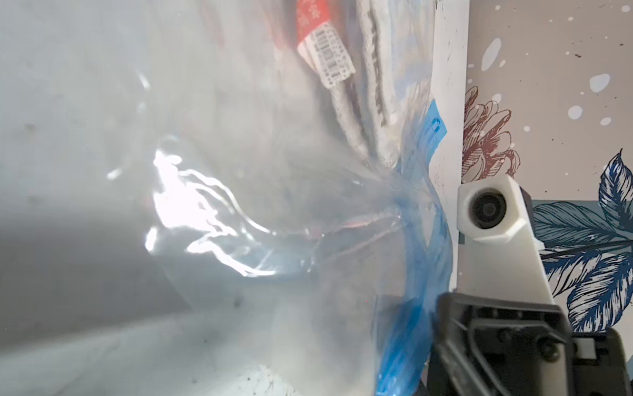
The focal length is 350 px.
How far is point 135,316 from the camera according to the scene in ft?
0.30

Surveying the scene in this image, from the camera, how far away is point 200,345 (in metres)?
0.11

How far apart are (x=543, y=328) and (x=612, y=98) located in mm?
652

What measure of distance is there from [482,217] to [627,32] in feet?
2.18

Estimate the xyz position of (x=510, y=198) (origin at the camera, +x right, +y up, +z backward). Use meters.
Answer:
(0.105, 0.000, -0.178)

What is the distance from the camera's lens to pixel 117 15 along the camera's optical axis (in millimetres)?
83

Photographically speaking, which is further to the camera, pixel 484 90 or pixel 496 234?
pixel 484 90

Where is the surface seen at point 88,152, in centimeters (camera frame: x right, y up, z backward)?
(-4.5, 0.8, -8.0)

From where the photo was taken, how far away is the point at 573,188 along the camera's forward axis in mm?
576

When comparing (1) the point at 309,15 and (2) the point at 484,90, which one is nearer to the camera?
(1) the point at 309,15

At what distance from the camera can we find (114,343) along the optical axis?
0.285 feet

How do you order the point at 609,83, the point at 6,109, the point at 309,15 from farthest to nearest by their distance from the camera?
the point at 609,83 → the point at 309,15 → the point at 6,109

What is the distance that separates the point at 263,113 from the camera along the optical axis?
4.65 inches

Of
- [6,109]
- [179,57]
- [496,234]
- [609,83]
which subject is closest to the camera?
[6,109]

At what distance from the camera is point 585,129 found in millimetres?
578

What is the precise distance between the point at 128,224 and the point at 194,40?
0.05 meters

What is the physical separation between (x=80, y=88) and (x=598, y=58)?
0.79 meters

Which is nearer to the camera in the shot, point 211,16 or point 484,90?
point 211,16

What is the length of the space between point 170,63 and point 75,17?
0.064ft

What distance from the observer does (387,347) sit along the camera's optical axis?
11.6 cm

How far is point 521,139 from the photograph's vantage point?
0.64 meters

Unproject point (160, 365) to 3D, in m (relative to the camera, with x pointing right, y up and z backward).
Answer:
(-0.040, -0.041, -0.098)
